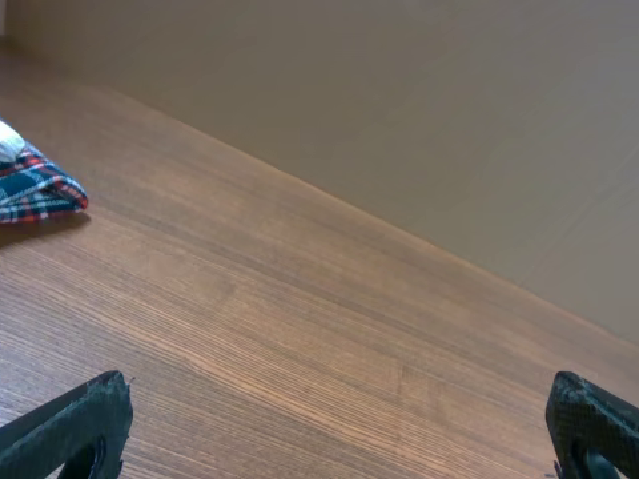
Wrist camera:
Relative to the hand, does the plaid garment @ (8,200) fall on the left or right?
Going by the photo, left.
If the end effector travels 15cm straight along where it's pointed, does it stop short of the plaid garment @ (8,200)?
Yep.
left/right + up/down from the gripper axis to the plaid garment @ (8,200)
It's 23.9cm left and 3.6cm down.
